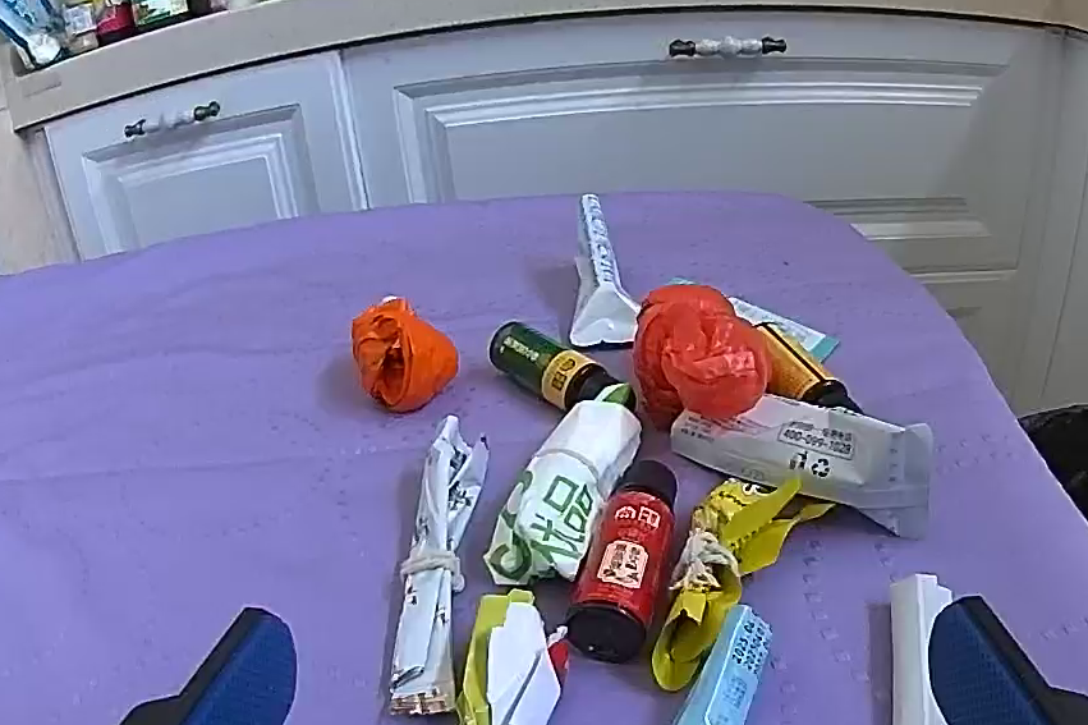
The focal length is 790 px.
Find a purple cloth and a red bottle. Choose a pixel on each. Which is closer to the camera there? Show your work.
Purple cloth: at (33, 510), depth ≈ 27.5 cm
Red bottle: at (623, 579), depth ≈ 21.0 cm
Compare the depths: 21.0 < 27.5
Closer to the camera: red bottle
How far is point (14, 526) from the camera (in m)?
0.268
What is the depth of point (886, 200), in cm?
82.8
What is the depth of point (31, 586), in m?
0.237
